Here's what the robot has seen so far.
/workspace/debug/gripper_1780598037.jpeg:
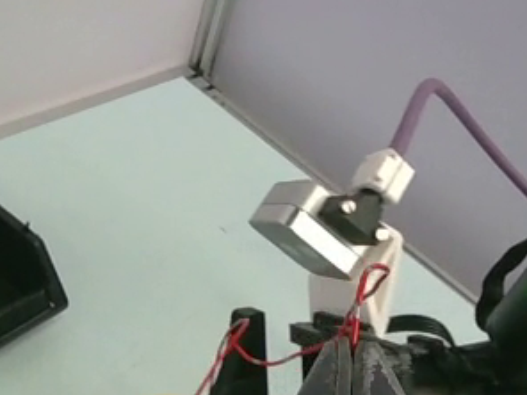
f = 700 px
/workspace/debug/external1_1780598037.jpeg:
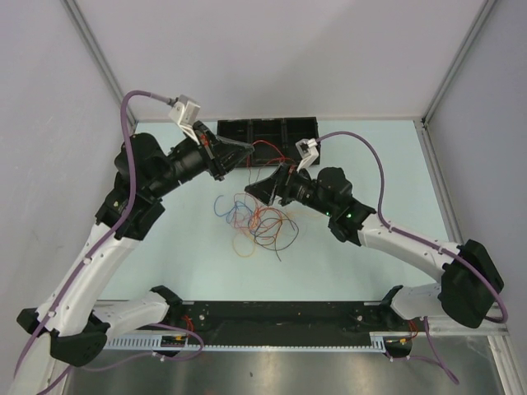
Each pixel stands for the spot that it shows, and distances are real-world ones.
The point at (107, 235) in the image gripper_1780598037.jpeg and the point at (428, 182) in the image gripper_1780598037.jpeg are 42 centimetres apart.
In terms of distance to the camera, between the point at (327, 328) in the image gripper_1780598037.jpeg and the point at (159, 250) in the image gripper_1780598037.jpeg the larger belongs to the point at (159, 250) in the image gripper_1780598037.jpeg.
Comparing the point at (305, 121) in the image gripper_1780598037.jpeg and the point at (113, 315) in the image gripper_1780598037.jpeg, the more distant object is the point at (305, 121) in the image gripper_1780598037.jpeg.
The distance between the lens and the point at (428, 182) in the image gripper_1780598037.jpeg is 92 centimetres.
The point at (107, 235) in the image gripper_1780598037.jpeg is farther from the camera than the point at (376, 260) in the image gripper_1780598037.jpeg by 47 centimetres.
